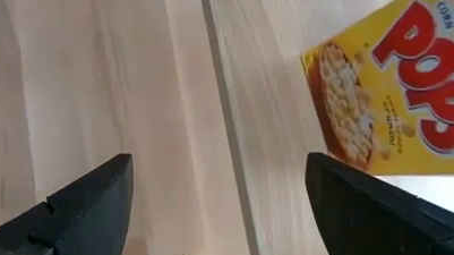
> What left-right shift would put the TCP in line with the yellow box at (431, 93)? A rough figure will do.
Maybe 8 centimeters to the right.
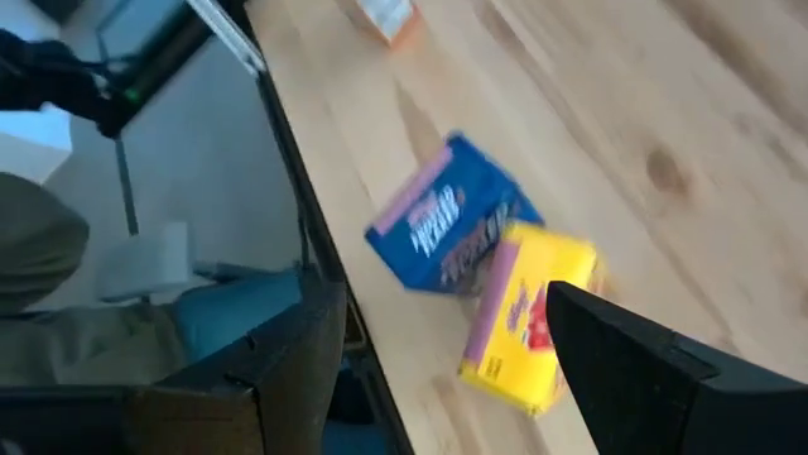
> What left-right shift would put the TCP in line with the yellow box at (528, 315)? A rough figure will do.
Maybe 4 centimeters to the right.
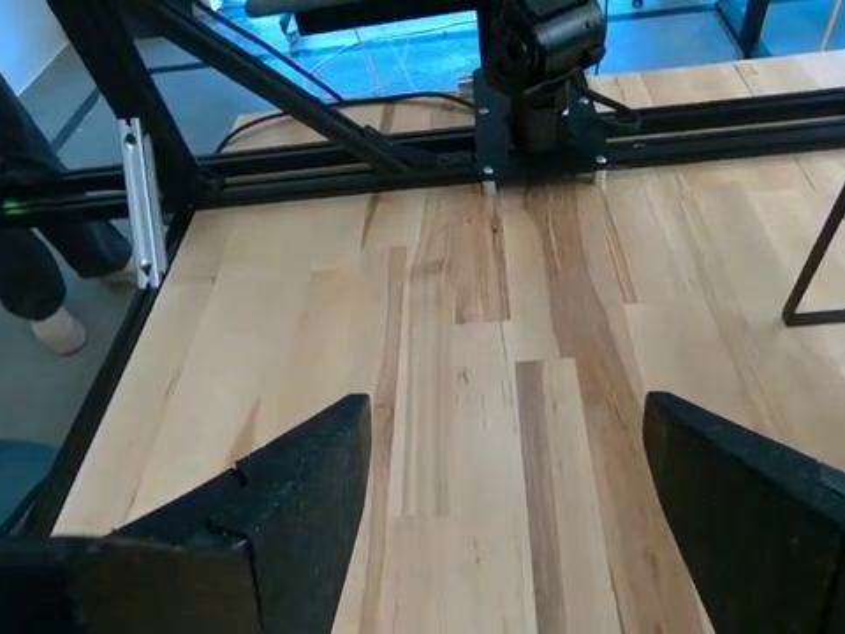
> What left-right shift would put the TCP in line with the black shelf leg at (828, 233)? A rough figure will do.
Maybe 22 centimeters to the right.
